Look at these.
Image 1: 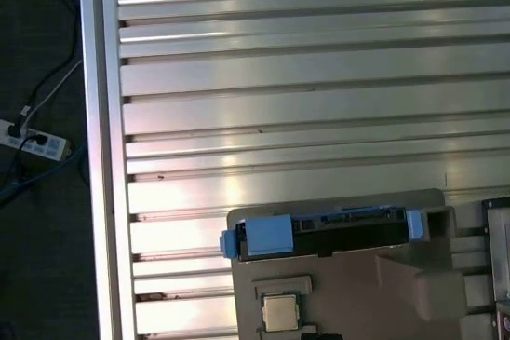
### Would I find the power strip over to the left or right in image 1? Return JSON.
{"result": "left"}

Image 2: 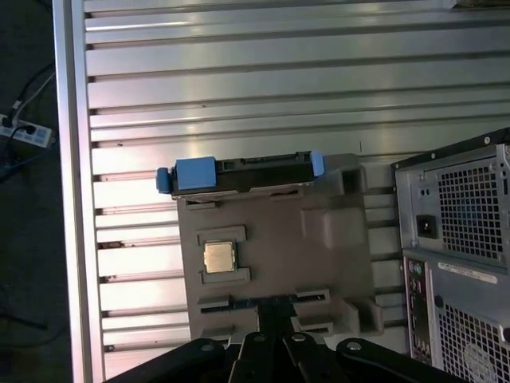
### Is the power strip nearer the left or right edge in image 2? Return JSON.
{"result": "left"}

